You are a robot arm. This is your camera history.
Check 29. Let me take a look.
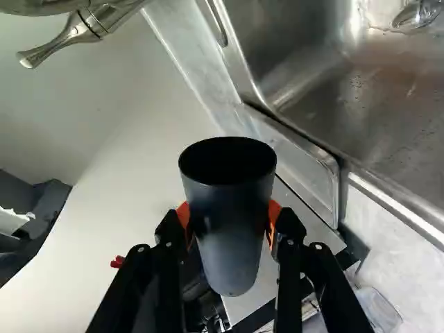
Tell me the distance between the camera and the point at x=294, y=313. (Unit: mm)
83

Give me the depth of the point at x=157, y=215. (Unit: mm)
640

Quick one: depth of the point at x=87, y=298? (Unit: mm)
780

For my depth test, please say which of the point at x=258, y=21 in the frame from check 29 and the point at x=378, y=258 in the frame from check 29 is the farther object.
point at x=378, y=258 in the frame from check 29

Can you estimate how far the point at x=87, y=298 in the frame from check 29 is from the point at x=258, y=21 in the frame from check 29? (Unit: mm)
1237

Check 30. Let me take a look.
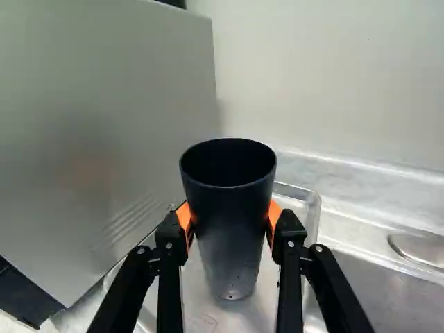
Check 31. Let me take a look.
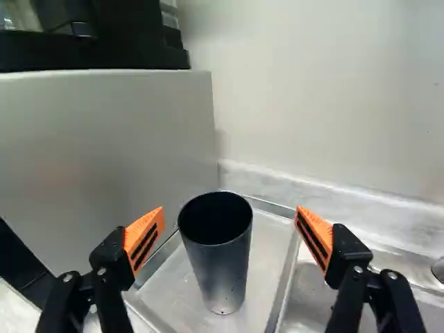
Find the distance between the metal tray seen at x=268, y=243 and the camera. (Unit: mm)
350

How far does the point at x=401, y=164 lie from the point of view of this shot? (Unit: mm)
311

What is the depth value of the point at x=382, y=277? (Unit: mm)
101

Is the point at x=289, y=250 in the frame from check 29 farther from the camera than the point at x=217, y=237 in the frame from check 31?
Nope

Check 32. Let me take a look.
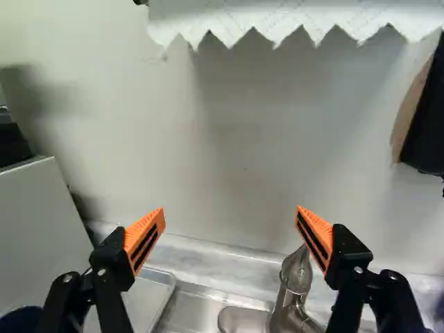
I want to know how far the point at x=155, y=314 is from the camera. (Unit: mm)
347

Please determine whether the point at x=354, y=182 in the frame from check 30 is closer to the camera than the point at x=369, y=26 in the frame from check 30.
Nope

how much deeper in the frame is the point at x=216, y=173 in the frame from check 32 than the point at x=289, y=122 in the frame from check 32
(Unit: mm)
66

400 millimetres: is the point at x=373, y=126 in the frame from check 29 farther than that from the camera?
Nope

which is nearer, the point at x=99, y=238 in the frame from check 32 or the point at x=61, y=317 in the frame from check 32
point at x=61, y=317 in the frame from check 32

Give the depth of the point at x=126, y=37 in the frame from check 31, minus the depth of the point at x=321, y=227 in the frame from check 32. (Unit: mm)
78

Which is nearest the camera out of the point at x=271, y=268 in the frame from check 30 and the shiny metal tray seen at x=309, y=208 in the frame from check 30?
point at x=271, y=268 in the frame from check 30

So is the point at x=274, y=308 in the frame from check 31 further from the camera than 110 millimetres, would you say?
Yep

